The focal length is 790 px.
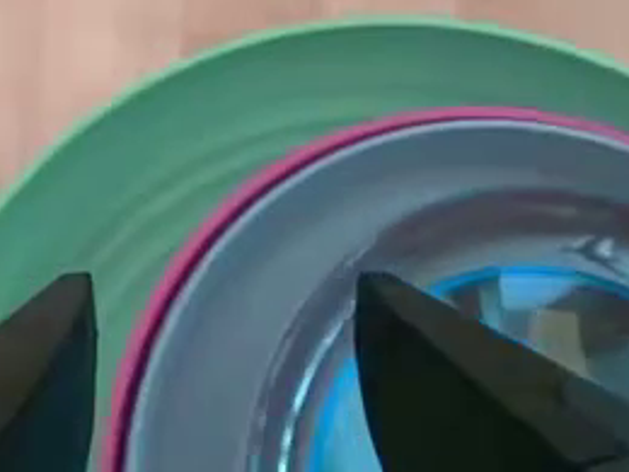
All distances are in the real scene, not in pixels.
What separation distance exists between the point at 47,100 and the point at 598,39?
0.590 ft

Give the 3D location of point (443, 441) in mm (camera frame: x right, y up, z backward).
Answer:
(13, -21, -86)

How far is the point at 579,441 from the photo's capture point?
0.070 m

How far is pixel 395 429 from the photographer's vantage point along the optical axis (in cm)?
9.7

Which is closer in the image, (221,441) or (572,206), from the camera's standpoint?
(221,441)

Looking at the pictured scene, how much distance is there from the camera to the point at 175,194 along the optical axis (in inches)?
7.80

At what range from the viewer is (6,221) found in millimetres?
166

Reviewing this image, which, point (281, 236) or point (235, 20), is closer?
point (281, 236)

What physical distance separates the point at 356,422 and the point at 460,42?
0.102 meters

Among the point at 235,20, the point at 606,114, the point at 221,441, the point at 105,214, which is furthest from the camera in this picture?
the point at 235,20

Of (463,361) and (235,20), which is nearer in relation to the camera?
(463,361)

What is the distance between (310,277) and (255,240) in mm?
15

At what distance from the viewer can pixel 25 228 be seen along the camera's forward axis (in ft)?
0.559

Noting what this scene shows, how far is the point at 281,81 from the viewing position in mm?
205

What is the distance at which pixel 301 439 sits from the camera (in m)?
0.165

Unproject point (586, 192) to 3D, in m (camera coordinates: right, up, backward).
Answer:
(0.063, 0.011, -0.205)

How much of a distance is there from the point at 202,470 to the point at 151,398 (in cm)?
1.8

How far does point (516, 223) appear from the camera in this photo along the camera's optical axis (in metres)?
0.198

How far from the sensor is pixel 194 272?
0.174 meters

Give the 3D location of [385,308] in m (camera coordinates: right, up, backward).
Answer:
(0.008, -0.009, -0.098)

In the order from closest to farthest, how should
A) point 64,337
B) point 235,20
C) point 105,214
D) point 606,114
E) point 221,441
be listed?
point 64,337 → point 221,441 → point 105,214 → point 606,114 → point 235,20

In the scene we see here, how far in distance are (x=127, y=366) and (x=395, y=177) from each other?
0.250 feet

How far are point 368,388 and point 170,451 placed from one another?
0.227 feet
